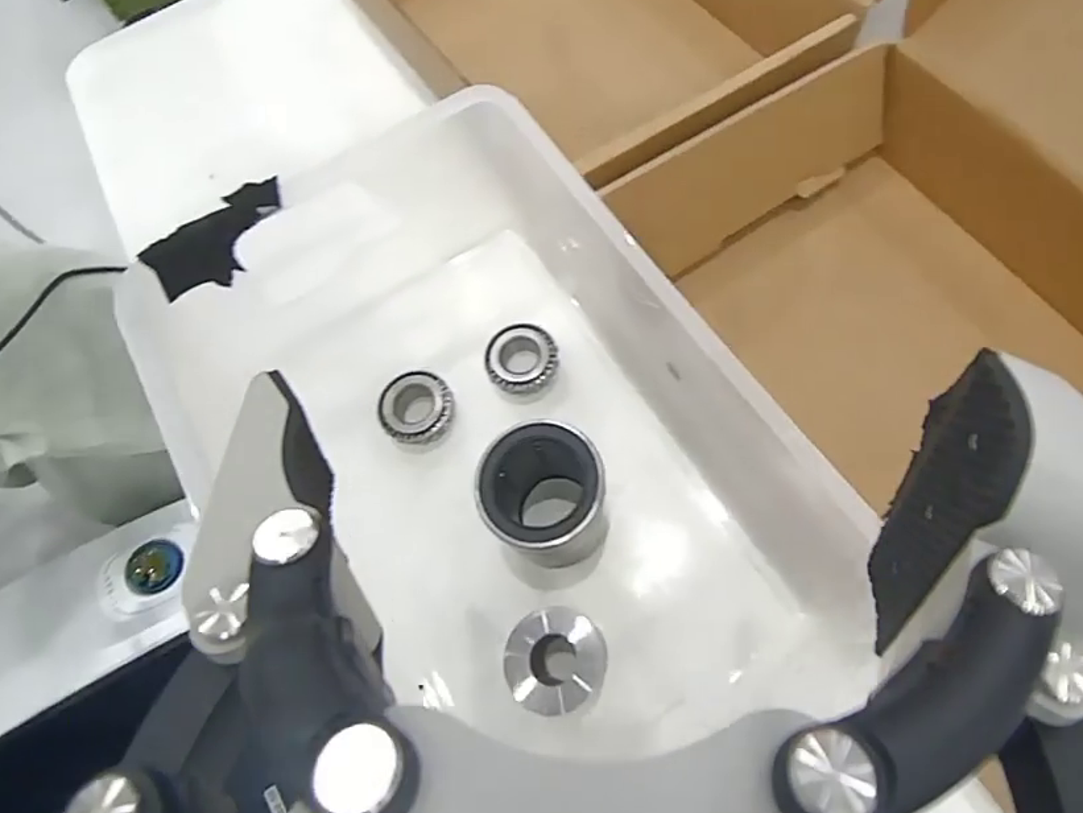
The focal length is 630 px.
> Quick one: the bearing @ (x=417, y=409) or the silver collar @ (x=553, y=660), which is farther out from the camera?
the bearing
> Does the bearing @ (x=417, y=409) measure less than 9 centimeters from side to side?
yes
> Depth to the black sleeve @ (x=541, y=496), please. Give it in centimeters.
30 centimeters
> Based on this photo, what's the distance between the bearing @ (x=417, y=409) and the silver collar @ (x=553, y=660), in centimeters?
15 centimeters
